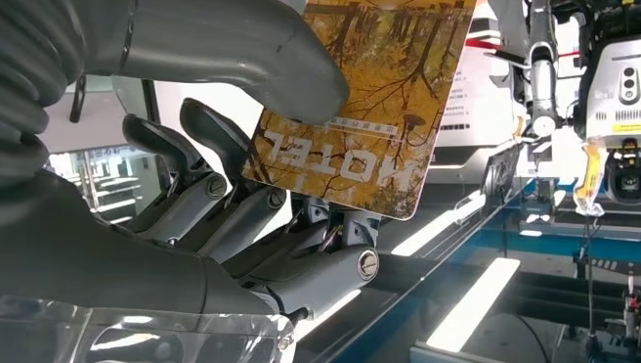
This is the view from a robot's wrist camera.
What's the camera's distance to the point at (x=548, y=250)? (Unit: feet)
13

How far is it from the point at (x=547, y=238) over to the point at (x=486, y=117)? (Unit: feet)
10

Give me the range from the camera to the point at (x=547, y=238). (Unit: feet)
13

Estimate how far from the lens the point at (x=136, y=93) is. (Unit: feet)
12

